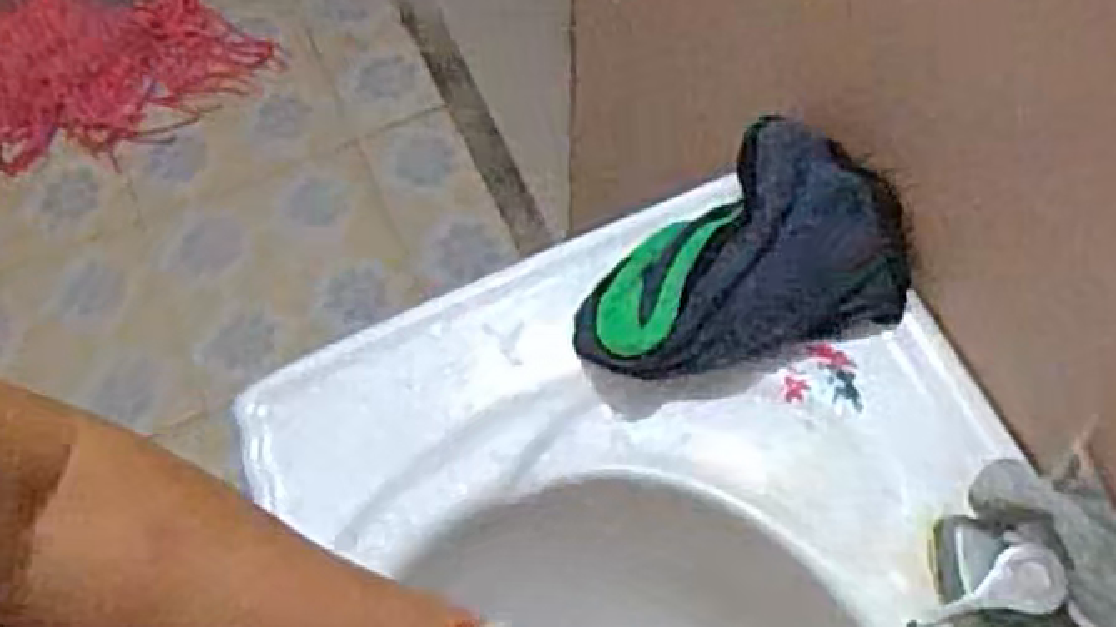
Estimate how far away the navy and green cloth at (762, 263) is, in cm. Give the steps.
Edge pixels: (574, 314), (903, 314)
Actual span ≈ 16.7 cm
Apparent span = 903 - 574 = 329 px
Focal length ≈ 1210 px
Distance from the camera = focal length · actual span / apparent span = 1210 · 16.7 / 329 = 61.4 cm
